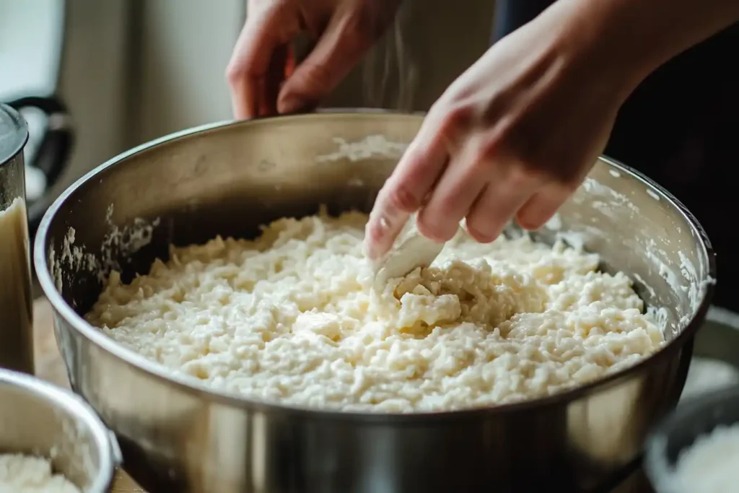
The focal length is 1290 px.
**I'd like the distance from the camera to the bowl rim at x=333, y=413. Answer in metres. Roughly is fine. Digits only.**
0.74

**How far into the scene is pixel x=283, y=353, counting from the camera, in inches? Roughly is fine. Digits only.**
36

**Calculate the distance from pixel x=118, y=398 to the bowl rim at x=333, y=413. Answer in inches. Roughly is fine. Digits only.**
6

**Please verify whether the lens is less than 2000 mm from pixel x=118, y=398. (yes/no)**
Yes.

